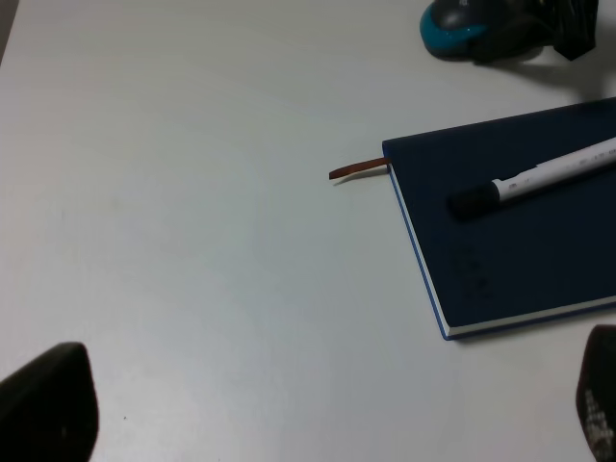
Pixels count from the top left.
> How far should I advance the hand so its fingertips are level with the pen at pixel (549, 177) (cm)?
About 27.3 centimeters.
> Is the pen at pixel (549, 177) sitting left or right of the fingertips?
Right.
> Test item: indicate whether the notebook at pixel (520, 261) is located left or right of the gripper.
Right.
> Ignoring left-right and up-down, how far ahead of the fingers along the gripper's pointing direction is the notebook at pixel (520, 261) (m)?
About 0.231 meters.
